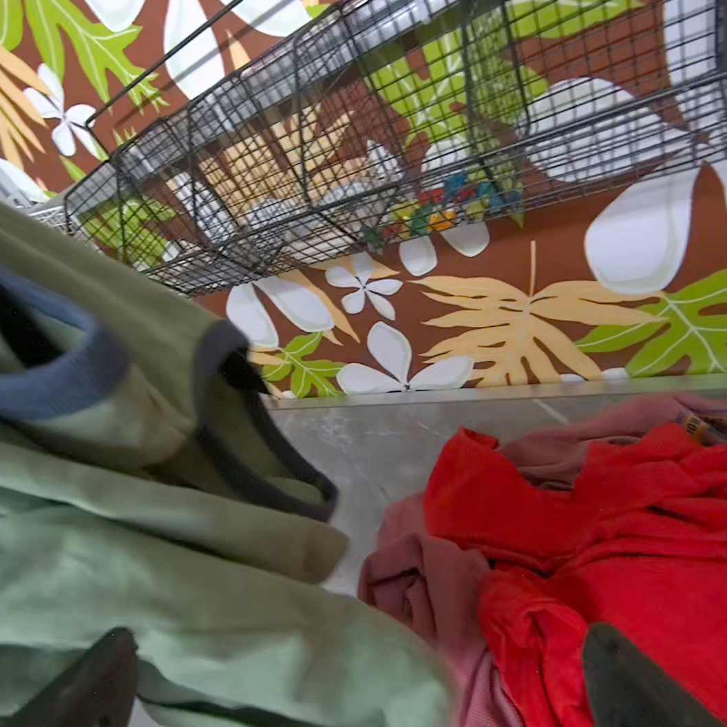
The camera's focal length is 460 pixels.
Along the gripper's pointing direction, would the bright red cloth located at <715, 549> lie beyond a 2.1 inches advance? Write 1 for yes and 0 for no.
1
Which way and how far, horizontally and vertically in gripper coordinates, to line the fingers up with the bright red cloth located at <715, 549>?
8.1 inches to the right / 4.1 inches down.
